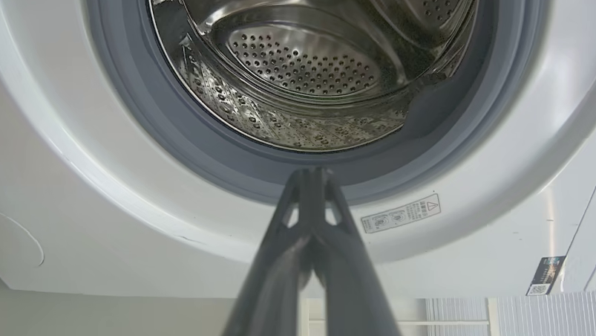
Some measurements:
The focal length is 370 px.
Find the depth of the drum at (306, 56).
68.3 cm
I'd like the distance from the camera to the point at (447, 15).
57.9 cm
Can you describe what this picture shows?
A dark gripper points toward the open front of a white washing machine, with its shiny perforated metal drum and grey rubber seal in view.
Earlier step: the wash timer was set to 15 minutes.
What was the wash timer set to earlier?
15 minutes
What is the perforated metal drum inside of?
The white washing machine
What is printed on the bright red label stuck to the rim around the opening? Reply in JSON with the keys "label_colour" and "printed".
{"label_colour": "grey, not bright red", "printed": "small pictures, a warning triangle and text"}
